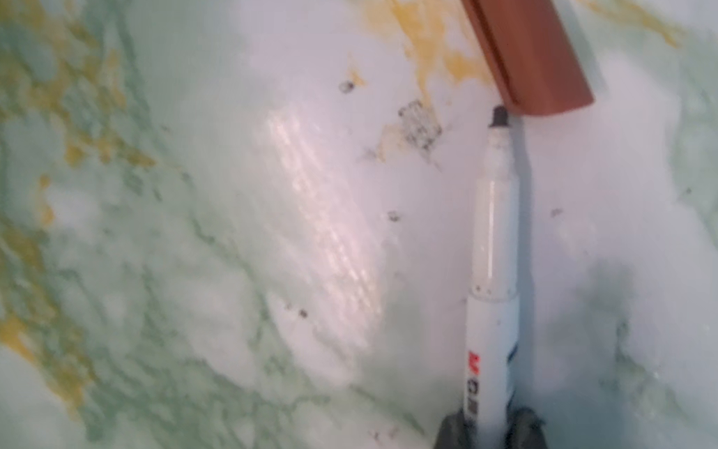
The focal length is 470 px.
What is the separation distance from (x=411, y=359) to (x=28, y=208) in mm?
85

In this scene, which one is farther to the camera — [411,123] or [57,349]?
[57,349]

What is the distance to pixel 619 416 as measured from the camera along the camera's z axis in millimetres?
90

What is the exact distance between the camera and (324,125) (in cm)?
9.4

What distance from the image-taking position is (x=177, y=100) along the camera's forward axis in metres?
0.10

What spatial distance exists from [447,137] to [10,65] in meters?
0.09

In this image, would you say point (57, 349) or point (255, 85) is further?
point (57, 349)

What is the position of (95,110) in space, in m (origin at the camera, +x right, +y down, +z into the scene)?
(-0.050, -0.022, 0.108)

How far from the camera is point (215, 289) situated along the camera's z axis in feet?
0.36

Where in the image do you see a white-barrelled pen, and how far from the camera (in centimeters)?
[493, 273], 8.6 centimeters

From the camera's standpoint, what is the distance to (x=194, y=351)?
115 mm

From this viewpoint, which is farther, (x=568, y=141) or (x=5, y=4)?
(x=5, y=4)

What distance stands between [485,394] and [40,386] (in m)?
0.10

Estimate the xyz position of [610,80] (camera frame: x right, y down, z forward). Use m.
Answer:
(0.046, -0.025, 0.076)

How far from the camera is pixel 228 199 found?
0.341 ft

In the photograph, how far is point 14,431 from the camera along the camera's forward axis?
0.435 ft

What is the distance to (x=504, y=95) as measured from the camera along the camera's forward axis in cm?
7.9

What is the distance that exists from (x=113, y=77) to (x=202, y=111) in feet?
0.06
